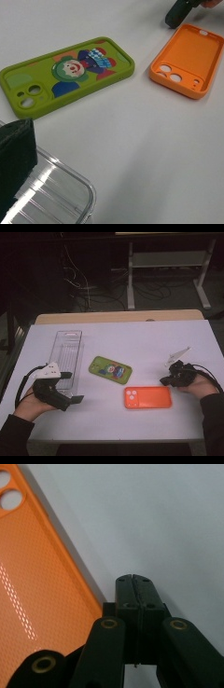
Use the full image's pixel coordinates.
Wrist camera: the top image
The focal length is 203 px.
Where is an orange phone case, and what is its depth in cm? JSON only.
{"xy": [190, 58], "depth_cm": 29.2}
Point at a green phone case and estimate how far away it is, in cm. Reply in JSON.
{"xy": [65, 74], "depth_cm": 23.6}
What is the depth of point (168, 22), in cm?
32.7
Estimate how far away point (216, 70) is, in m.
0.287
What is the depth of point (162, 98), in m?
0.243
